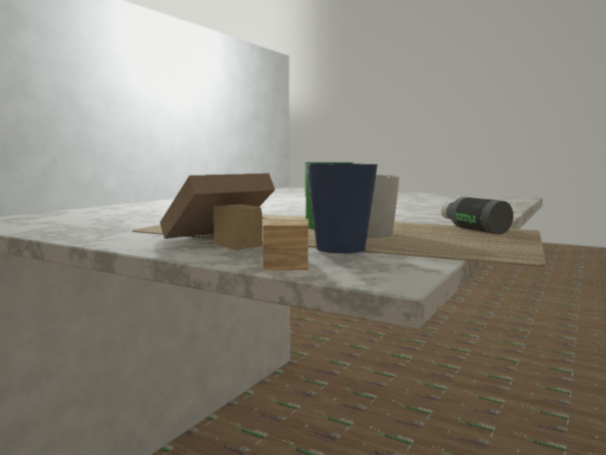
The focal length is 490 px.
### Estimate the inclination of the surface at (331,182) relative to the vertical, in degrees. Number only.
7

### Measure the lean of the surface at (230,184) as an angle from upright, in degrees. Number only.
34

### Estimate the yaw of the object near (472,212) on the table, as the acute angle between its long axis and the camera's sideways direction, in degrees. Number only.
65

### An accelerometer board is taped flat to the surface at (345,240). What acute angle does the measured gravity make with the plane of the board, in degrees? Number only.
7

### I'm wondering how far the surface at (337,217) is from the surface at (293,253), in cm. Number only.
9

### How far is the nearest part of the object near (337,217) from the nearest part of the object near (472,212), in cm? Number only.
21

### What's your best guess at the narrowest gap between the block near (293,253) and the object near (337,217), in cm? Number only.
4

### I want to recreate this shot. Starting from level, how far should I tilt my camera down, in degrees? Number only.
8

